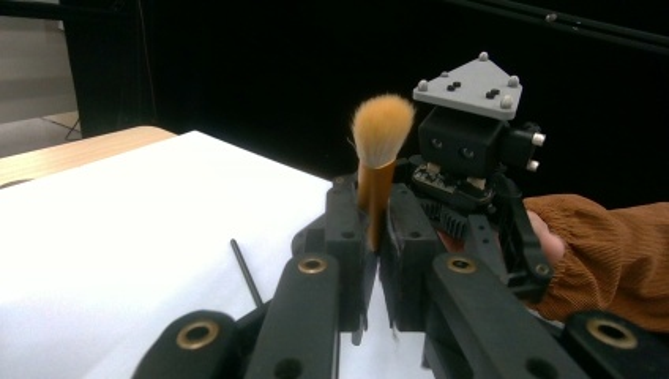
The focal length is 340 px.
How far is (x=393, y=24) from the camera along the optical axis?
0.96 meters

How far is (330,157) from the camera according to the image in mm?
1169

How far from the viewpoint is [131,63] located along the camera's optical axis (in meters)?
1.22

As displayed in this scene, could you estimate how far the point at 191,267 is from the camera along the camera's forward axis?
0.31 meters

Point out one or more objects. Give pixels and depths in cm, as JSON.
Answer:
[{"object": "makeup brush", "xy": [376, 168], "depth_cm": 8.1}]

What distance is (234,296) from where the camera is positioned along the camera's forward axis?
293mm

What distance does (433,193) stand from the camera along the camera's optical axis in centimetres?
21.2

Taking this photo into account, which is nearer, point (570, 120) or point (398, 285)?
point (398, 285)

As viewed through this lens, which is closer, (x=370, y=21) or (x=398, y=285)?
(x=398, y=285)

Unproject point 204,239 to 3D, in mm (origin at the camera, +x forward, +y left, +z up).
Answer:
(348, 132, -51)

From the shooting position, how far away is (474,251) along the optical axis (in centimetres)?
17.4

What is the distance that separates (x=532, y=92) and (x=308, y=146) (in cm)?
68.8

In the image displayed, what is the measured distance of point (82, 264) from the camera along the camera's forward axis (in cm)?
28.4

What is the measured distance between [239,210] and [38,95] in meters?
1.47

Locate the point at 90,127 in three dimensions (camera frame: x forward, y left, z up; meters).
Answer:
(1.222, 0.876, 0.223)

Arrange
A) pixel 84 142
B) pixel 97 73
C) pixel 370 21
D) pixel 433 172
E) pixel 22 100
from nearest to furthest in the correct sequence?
pixel 433 172
pixel 84 142
pixel 370 21
pixel 97 73
pixel 22 100

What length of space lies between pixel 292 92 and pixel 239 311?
0.95 m
